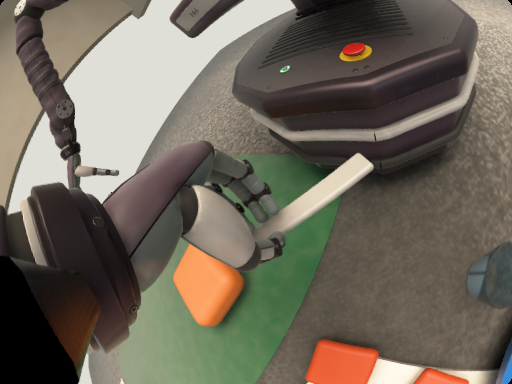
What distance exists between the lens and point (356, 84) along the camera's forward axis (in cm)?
16.7

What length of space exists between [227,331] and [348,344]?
30.3 cm

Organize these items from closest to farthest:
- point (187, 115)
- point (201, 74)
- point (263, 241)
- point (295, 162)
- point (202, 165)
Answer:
point (202, 165), point (263, 241), point (295, 162), point (187, 115), point (201, 74)

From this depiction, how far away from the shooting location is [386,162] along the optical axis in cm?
25.9

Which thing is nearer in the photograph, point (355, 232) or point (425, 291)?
point (425, 291)

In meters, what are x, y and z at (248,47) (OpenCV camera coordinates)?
(-0.072, -1.389, 1.471)

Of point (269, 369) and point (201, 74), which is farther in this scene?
point (201, 74)

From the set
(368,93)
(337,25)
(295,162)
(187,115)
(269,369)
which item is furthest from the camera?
(187,115)

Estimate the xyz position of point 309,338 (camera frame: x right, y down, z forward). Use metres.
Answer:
(0.107, 0.292, 0.292)

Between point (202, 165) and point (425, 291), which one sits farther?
point (425, 291)

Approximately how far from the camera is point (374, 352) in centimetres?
18.9

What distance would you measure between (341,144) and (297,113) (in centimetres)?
10.0

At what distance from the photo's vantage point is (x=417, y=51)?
4.75 inches

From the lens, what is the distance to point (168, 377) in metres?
0.42

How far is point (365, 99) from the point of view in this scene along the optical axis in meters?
0.17

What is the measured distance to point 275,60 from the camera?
1.009 feet

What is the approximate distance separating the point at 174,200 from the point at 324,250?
0.36 metres

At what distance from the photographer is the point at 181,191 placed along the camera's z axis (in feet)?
0.27

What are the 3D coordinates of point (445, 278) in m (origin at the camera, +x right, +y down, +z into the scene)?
(0.324, 0.148, 0.186)

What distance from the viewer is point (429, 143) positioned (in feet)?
0.70

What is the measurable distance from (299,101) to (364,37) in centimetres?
15.5

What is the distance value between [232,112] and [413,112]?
0.86 m

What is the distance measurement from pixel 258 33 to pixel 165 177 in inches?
91.24
